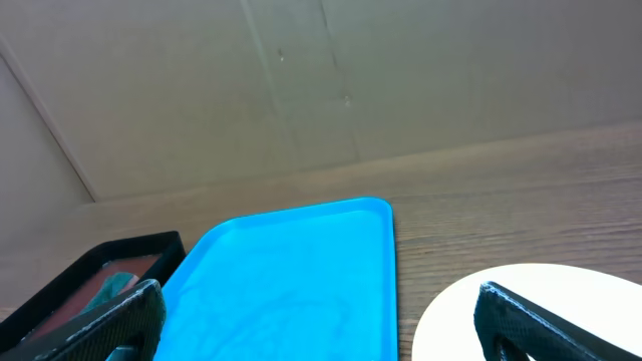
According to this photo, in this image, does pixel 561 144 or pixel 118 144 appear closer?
pixel 561 144

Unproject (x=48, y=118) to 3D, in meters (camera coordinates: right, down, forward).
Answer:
(-0.687, -0.154, 0.822)

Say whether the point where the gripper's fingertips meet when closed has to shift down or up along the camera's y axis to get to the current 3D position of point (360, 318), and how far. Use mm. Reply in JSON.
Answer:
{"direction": "down", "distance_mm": 99}

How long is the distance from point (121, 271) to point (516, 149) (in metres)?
0.657

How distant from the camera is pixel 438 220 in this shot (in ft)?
1.358

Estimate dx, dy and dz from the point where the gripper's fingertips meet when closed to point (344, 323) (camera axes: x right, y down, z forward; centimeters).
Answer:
(2.6, 10.4, 21.7)

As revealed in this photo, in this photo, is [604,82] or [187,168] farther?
[187,168]

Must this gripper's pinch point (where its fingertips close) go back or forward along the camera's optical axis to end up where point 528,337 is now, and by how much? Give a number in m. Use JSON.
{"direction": "back", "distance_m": 0.023}

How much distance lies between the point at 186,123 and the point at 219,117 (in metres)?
0.088

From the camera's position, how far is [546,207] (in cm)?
37.6

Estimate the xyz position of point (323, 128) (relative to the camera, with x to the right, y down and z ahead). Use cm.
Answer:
(1.1, -9.8, 63.7)

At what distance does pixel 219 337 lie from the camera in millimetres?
343

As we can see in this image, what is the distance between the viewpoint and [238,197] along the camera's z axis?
0.672 m

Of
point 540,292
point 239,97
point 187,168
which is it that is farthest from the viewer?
point 187,168

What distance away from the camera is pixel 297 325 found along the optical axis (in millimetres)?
327

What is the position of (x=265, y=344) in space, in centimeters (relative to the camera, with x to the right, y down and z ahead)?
(-5.2, 16.2, 31.7)

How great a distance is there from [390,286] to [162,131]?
2.105ft

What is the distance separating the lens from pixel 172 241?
500mm

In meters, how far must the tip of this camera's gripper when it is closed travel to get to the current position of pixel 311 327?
0.250

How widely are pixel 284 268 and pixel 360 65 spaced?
1.191ft

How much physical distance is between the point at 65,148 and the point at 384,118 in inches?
32.88

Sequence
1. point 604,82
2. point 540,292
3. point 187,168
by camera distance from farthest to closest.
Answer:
point 187,168 > point 604,82 > point 540,292

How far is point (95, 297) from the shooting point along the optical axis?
1.450 ft

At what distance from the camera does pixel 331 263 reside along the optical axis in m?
0.396

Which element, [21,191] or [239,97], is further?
[21,191]

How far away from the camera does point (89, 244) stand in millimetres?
679

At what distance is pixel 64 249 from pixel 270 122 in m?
0.526
